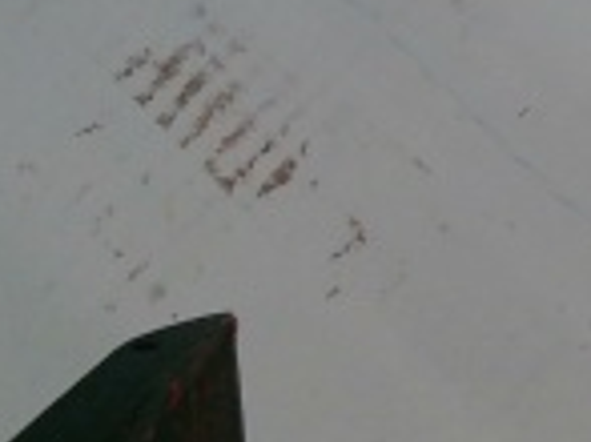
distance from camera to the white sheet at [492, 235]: 28.5 centimetres
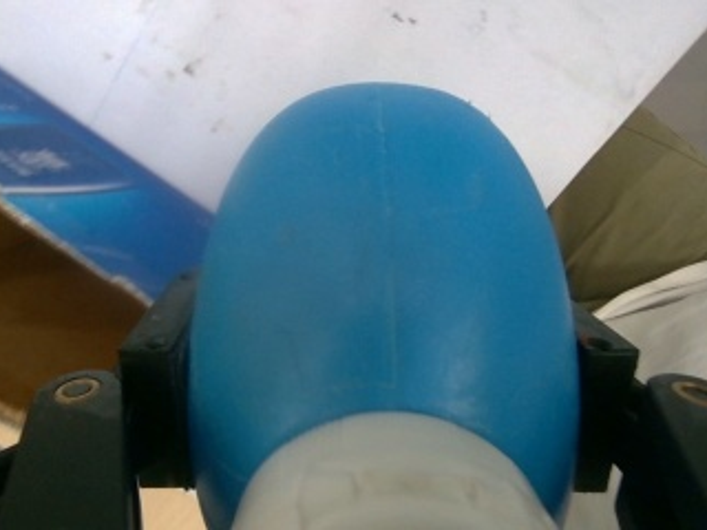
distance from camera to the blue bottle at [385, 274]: 7.0 centimetres
